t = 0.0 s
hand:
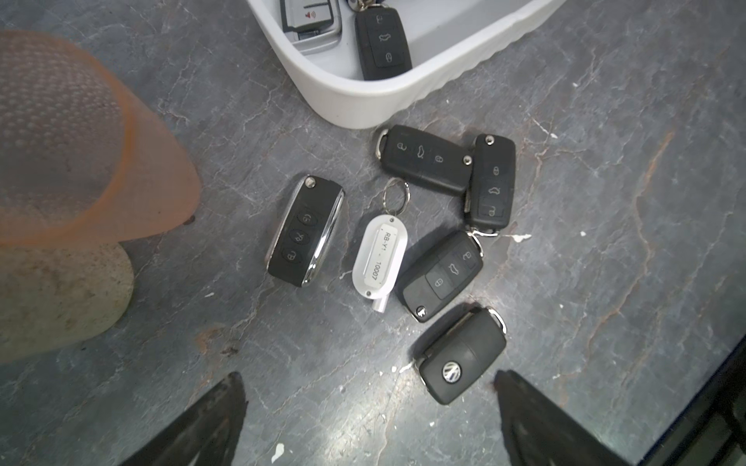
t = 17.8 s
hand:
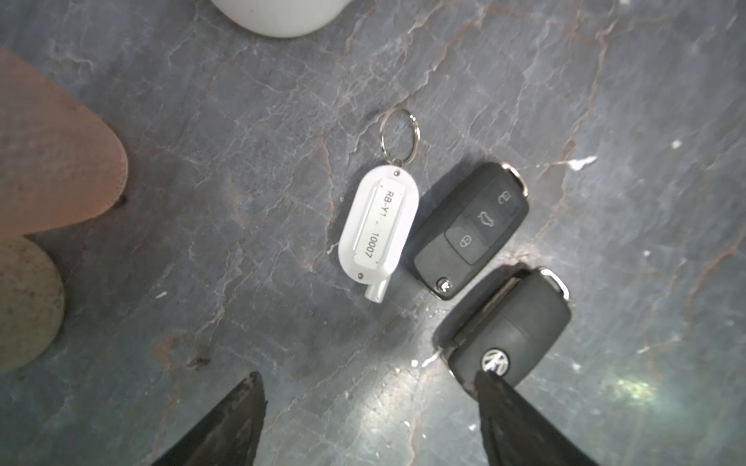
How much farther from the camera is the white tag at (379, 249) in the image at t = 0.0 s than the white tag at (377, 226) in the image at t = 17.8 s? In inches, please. 2.1 inches.
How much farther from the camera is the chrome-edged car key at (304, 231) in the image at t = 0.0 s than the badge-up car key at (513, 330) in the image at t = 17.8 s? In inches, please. 1.6 inches.
